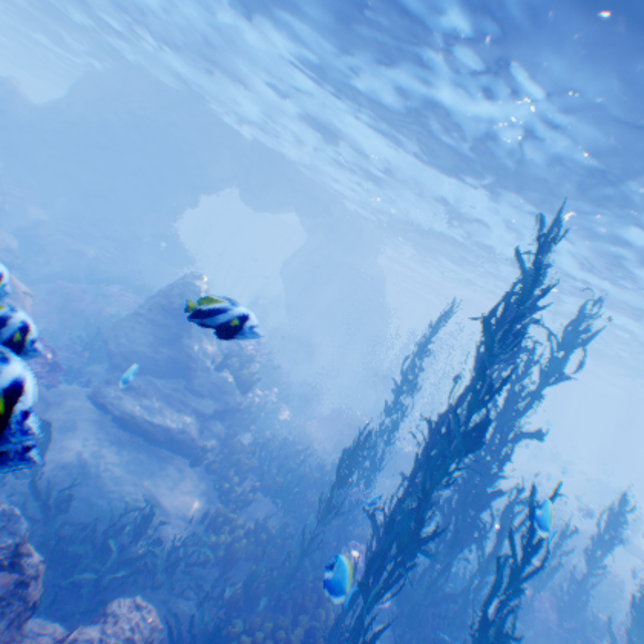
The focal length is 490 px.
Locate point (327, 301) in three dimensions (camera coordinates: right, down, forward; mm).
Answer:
(622, -1690, 38014)

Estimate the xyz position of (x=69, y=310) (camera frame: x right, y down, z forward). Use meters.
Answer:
(-10.43, -0.56, 21.84)

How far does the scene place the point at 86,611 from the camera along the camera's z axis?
27.3ft

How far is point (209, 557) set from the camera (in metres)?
10.4

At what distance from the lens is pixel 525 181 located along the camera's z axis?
16.2 metres

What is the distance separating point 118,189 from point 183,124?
5312 mm

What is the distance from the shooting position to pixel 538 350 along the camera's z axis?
2431 inches

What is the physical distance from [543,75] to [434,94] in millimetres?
3935

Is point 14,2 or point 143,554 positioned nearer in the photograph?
point 143,554

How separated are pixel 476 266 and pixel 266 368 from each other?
16.9 metres

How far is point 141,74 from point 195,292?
19145 millimetres

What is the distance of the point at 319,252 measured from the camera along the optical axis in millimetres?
39258

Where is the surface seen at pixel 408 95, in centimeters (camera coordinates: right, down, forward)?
(276, -708, 1481)

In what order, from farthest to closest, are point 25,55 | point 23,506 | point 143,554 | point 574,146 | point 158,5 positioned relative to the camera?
point 25,55, point 158,5, point 574,146, point 23,506, point 143,554

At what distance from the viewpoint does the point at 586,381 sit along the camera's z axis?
6830cm

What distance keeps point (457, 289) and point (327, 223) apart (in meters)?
17.3

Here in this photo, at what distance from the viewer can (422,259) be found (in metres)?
41.5

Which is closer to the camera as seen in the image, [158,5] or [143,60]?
[158,5]

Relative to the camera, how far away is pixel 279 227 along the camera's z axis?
264ft

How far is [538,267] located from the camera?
22.2 ft

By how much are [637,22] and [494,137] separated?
6582 millimetres

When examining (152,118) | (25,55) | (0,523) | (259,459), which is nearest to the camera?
(0,523)

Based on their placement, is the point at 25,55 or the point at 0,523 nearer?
the point at 0,523
